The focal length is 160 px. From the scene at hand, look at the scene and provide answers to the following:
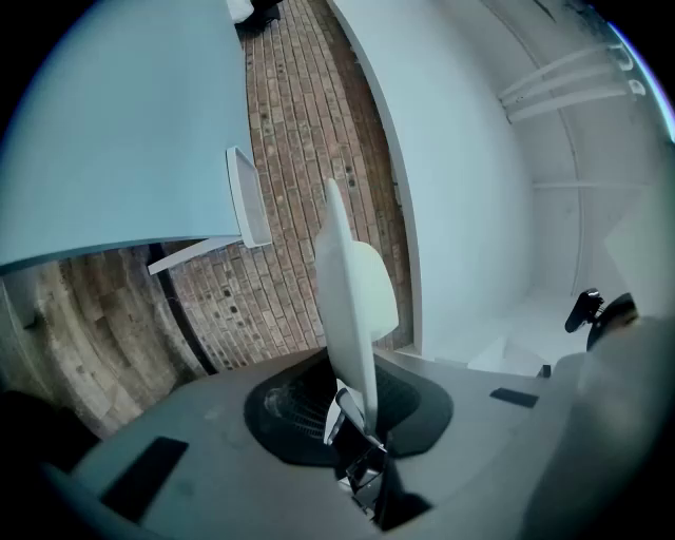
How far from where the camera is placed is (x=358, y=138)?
69.5 centimetres

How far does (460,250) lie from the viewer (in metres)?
0.77

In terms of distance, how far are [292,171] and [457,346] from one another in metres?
1.49

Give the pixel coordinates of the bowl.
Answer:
(377, 290)

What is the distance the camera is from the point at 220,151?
1.046 feet

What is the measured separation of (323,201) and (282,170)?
255 mm

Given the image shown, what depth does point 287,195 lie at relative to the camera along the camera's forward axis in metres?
0.70

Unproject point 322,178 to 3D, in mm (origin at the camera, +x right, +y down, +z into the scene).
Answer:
(-81, -445, 715)

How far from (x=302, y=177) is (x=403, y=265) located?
0.72m

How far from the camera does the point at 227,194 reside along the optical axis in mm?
349

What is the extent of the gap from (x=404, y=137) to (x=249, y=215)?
0.76 m

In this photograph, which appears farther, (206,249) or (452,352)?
(452,352)

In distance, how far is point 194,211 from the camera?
21.4 cm

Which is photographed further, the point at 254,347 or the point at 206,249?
the point at 254,347

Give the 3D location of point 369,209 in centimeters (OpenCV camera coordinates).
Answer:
(15.9, -31.3, 78.8)

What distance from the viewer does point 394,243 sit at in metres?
0.85

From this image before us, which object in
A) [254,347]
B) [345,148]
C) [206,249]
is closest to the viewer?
[206,249]

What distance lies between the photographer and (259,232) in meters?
0.52
